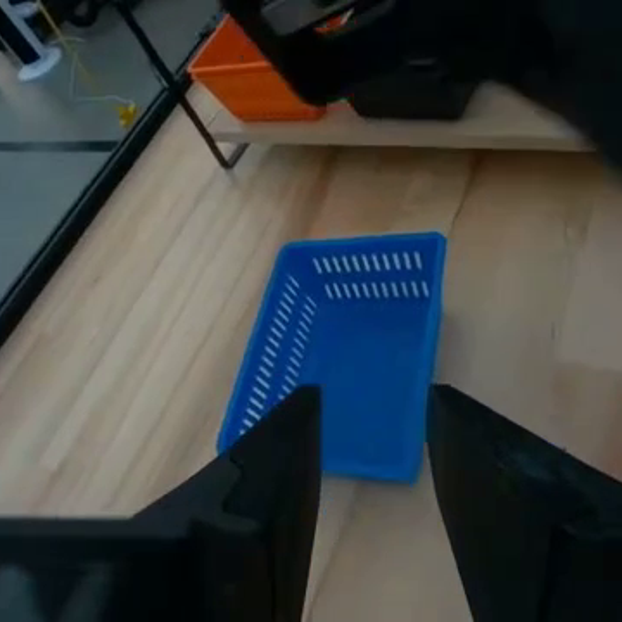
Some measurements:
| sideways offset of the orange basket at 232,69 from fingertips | Left 9.0 cm. |
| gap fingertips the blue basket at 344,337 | 28.4 cm. |
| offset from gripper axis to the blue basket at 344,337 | Left 0.1 cm and down 9.3 cm. |
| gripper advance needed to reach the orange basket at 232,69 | 38.7 cm. |
